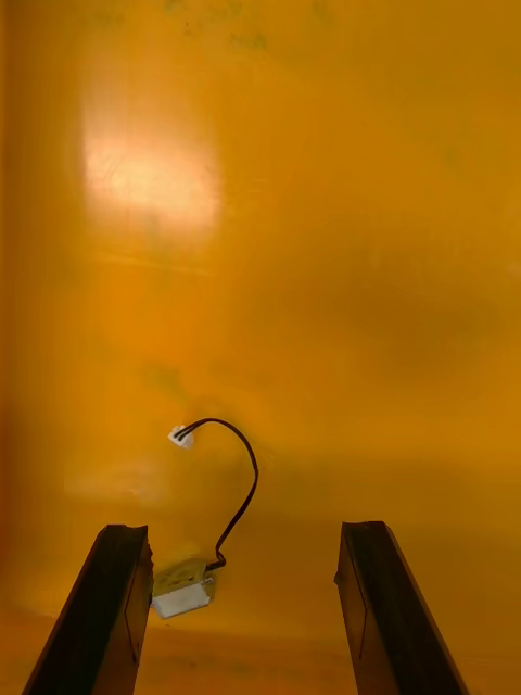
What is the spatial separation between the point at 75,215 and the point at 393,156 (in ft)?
0.308

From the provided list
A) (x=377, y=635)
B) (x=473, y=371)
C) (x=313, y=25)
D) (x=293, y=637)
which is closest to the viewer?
(x=377, y=635)

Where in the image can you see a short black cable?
(256, 474)

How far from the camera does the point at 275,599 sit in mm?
155

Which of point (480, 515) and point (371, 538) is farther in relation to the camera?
point (480, 515)

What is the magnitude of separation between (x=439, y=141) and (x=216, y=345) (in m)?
0.088

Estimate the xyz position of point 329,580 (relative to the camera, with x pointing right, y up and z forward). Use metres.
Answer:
(0.029, -0.088, 0.154)

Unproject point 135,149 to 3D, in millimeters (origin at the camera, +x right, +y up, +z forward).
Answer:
(-33, 53, 120)

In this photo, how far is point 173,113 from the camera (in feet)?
0.389

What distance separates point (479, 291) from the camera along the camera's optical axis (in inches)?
5.17

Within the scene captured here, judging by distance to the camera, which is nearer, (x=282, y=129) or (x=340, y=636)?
(x=282, y=129)

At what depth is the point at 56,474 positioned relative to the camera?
0.467 ft

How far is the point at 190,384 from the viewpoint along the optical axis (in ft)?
0.446

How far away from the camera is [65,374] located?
0.441 ft

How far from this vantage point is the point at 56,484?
143 millimetres

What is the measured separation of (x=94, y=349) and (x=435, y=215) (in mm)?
111

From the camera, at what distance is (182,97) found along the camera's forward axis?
0.118 metres

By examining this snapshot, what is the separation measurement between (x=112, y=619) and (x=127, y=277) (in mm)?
87
